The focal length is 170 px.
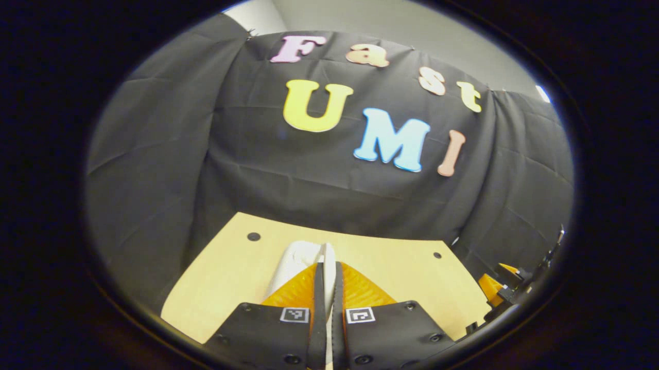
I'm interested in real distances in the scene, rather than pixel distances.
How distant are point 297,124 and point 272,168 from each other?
0.316 metres

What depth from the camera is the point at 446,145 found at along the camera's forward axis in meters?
0.810

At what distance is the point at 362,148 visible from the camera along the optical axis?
0.855m

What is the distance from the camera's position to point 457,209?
2.881 ft

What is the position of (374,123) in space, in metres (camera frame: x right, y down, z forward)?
(0.247, -0.400, 0.807)

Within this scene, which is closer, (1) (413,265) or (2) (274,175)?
(1) (413,265)

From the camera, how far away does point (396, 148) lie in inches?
33.15

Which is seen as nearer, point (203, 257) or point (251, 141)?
point (203, 257)

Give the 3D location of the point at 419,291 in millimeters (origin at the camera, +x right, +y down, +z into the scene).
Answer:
(362, 466, 458)

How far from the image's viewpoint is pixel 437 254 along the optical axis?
721mm

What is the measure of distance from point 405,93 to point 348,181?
2.303 ft

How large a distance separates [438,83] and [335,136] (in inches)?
33.68

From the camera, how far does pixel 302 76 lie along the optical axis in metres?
0.724

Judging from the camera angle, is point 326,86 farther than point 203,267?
Yes

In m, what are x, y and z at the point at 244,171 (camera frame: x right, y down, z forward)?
(-0.516, -0.115, 0.912)

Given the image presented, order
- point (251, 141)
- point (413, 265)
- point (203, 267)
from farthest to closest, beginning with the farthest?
point (251, 141), point (413, 265), point (203, 267)

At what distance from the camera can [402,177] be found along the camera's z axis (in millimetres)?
896

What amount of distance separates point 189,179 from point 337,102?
1079 mm

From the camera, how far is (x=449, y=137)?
79.2 centimetres

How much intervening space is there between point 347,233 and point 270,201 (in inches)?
21.08

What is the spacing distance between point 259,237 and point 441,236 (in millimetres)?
1125

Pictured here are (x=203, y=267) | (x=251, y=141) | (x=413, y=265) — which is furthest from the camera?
(x=251, y=141)

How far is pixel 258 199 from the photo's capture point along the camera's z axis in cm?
96.3
